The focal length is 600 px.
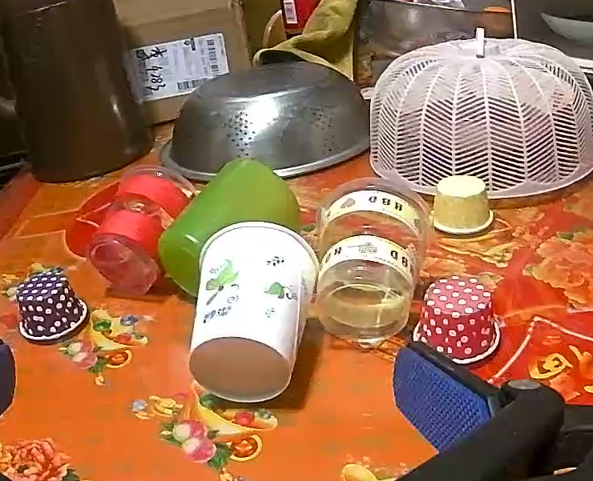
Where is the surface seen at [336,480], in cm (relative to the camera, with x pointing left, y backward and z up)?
(-2.1, -26.2, -11.1)

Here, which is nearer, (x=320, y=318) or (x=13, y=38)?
(x=320, y=318)

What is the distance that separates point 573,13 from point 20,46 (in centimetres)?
61.9

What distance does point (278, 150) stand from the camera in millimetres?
584

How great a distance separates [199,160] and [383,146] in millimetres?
195

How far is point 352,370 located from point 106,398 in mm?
142

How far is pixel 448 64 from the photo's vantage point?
1.600ft

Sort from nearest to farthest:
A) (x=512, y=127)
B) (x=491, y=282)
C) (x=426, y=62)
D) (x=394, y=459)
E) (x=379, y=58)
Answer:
(x=394, y=459), (x=491, y=282), (x=512, y=127), (x=426, y=62), (x=379, y=58)

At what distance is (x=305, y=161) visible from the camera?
0.58 metres

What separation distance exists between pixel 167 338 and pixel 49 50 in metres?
0.40

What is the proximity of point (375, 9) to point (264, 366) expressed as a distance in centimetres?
59.6

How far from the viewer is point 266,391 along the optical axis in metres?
0.30

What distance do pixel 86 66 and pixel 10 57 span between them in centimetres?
9.4

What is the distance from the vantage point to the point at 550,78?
45.6 centimetres

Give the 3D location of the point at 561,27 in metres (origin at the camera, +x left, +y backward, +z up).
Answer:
(-0.306, -0.597, 0.231)

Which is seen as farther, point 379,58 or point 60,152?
point 379,58

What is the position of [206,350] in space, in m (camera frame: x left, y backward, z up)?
(0.043, -0.285, -0.054)

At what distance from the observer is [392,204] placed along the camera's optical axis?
1.130 feet

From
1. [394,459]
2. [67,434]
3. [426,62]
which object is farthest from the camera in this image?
[426,62]

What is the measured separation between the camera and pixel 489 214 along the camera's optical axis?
43.5cm

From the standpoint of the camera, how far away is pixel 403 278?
0.32 m

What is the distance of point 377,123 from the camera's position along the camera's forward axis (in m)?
0.54

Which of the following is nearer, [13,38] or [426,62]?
[426,62]
